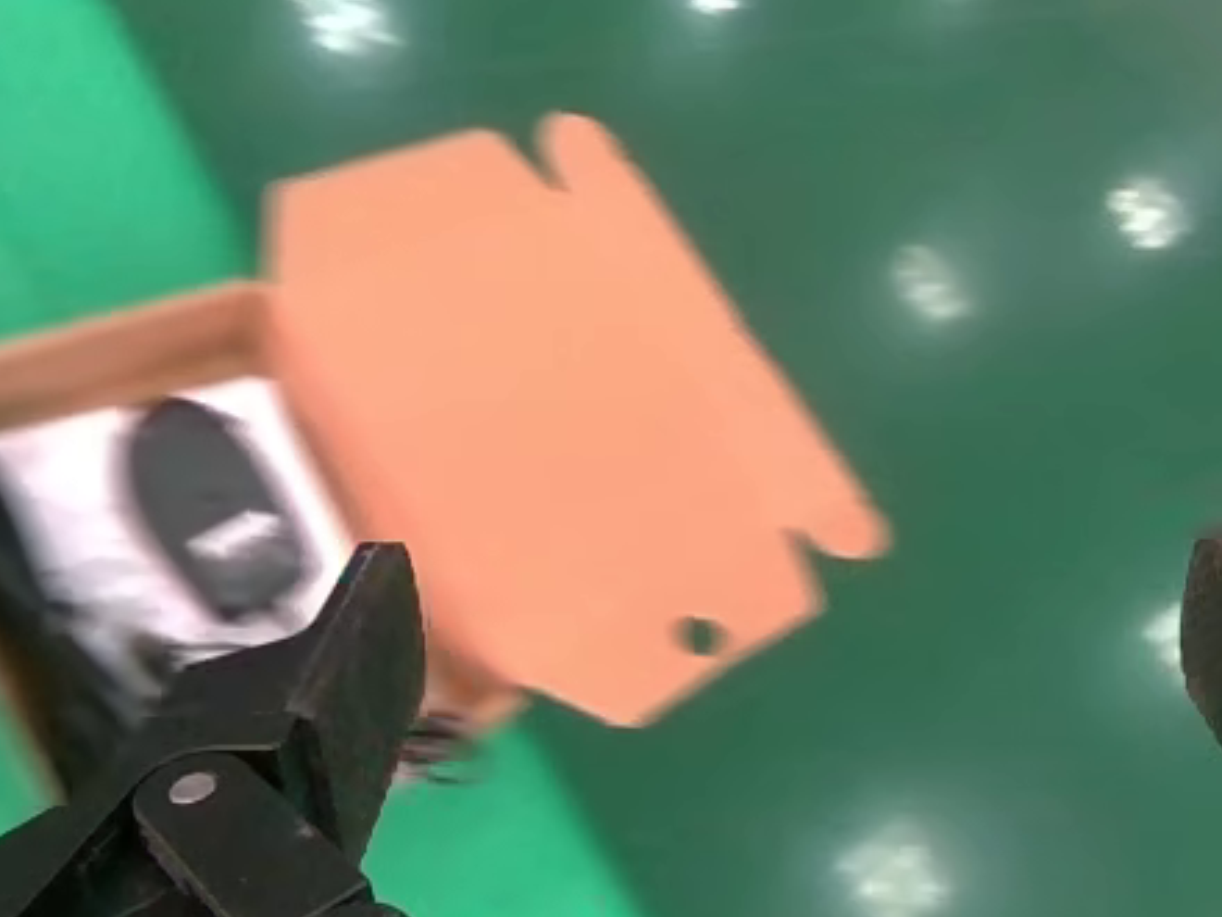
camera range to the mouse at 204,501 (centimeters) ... 55.8
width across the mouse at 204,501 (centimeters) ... 5.9
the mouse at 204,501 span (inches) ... 4.5
